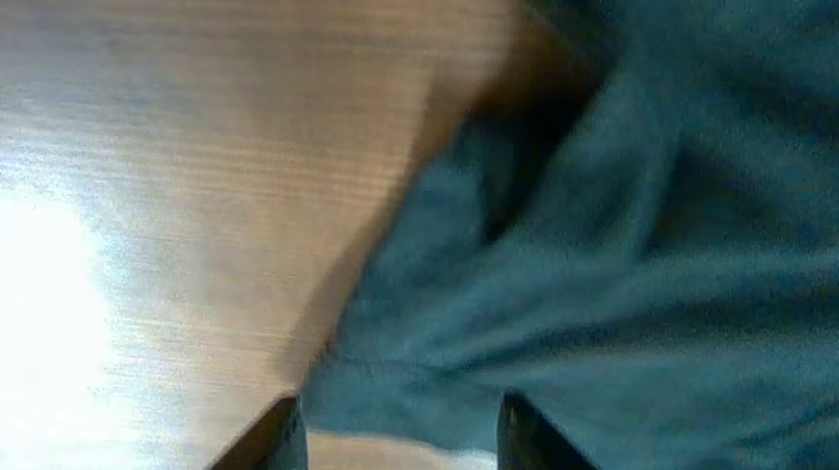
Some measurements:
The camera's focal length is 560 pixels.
Relative to the end effector, the black garment at pixel (x=660, y=261) falls on the right.
To bring the jaws onto the black garment at pixel (x=660, y=261) vertically in the wrist view, the gripper should travel 8 mm up.
